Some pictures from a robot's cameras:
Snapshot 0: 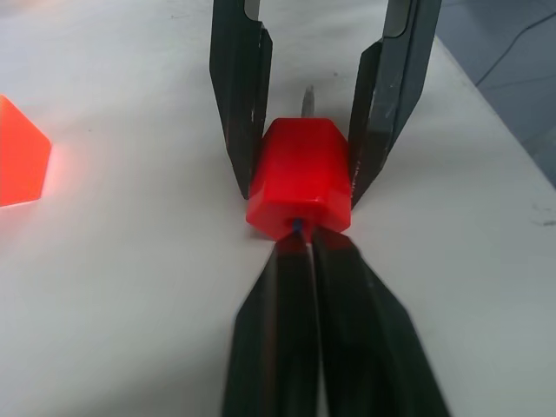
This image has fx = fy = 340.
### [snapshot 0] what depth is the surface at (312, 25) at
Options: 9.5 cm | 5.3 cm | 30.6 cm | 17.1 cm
17.1 cm

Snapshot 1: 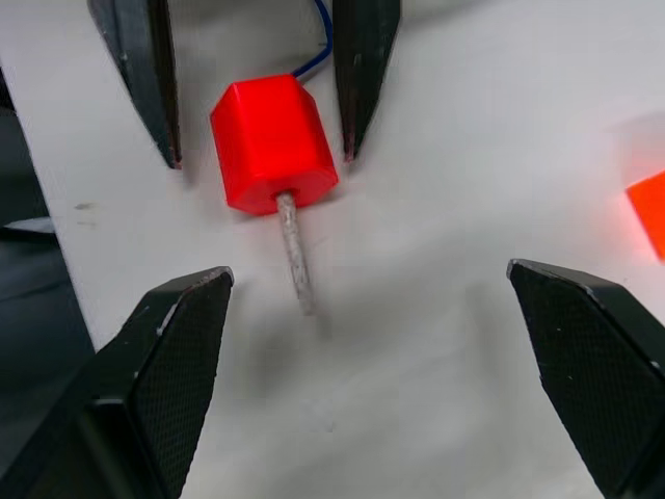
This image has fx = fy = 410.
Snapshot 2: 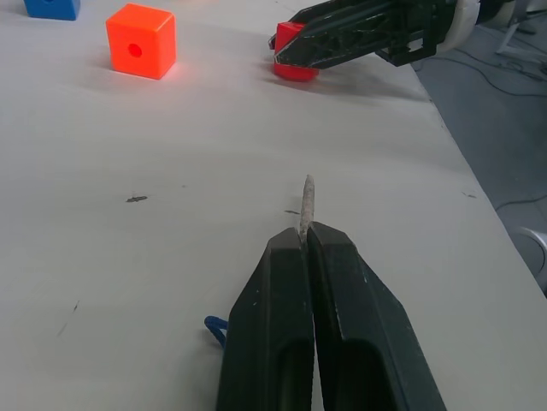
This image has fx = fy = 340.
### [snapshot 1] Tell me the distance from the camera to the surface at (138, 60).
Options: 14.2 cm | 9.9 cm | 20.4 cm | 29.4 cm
9.9 cm

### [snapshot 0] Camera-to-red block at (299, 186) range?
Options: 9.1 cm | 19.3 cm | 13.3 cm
9.1 cm

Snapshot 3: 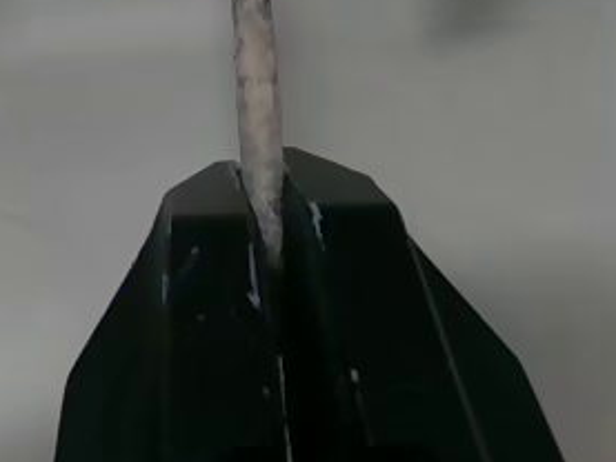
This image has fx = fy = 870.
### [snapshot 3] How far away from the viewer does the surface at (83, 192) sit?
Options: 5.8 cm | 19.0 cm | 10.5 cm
10.5 cm

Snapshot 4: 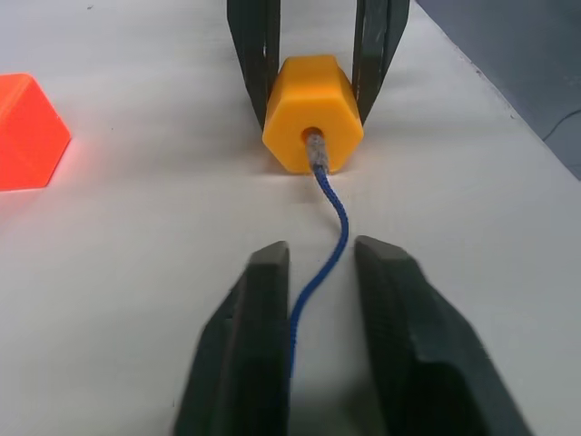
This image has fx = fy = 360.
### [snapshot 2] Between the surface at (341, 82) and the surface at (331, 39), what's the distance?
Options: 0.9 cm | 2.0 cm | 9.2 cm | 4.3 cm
4.3 cm

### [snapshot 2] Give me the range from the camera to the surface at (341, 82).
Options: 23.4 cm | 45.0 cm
23.4 cm

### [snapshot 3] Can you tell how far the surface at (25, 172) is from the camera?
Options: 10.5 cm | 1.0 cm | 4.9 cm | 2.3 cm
10.5 cm

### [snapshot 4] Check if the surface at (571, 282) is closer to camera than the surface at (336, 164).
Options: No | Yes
Yes

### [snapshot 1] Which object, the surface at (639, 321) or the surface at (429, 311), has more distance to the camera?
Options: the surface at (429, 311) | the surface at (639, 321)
the surface at (429, 311)

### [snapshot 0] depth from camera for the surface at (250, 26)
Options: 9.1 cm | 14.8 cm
9.1 cm

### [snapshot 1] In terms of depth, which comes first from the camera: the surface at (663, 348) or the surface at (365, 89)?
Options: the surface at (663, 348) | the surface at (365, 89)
the surface at (663, 348)

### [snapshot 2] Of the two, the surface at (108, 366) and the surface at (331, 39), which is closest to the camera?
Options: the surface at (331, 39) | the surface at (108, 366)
the surface at (108, 366)

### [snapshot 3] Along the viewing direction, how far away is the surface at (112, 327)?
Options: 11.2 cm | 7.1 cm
7.1 cm

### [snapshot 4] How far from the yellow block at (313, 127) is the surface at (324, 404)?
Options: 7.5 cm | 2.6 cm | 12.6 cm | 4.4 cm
7.5 cm

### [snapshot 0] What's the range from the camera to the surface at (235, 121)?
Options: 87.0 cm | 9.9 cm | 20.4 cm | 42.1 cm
9.9 cm

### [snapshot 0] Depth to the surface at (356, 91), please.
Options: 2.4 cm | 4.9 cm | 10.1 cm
10.1 cm

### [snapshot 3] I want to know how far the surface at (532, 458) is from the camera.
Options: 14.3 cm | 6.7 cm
6.7 cm

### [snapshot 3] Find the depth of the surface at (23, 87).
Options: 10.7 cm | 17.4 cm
10.7 cm

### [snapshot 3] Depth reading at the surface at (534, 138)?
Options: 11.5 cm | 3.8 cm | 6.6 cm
11.5 cm

